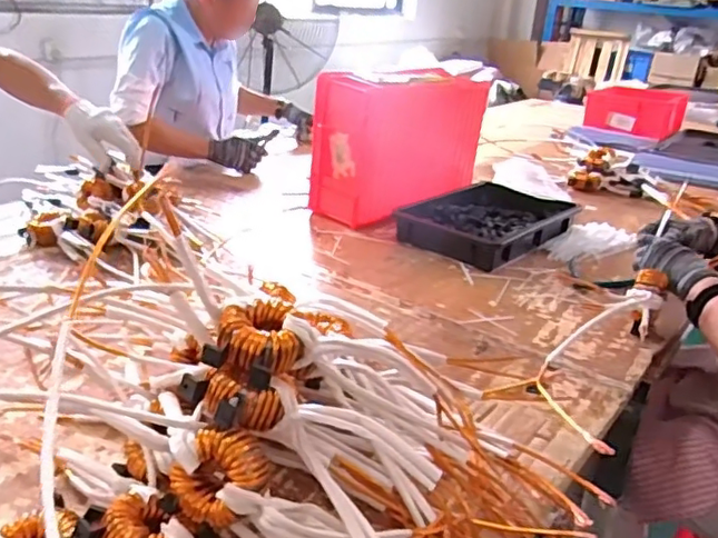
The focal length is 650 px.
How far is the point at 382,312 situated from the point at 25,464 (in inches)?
19.98

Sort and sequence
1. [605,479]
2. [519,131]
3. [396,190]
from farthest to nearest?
[519,131]
[396,190]
[605,479]

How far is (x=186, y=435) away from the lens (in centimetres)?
52.0

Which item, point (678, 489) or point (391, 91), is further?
point (391, 91)

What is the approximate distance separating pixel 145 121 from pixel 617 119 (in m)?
1.620

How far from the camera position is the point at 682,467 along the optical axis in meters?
0.980

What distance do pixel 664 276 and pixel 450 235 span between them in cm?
37.3

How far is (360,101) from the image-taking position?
48.43 inches

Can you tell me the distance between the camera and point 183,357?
65.3cm

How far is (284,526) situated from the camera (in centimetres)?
49.6

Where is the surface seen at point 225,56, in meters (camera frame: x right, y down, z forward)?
(-0.340, -0.543, 1.648)

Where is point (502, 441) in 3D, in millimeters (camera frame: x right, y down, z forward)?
(154, 186, 702)

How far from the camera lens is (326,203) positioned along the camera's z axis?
1.340 metres

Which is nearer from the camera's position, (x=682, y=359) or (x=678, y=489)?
(x=678, y=489)

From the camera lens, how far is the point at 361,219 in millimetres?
1309

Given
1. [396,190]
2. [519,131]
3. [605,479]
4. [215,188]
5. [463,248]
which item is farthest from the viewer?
[519,131]

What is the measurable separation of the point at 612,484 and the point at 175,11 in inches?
54.12

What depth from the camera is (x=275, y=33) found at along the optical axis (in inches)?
109.83

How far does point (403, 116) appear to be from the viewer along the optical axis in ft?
4.266

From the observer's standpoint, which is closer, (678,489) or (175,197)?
(678,489)

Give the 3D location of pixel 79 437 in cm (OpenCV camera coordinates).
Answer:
(-29.3, 17.7, 67.7)

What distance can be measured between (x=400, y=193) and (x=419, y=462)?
2.835ft

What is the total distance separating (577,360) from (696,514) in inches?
12.45
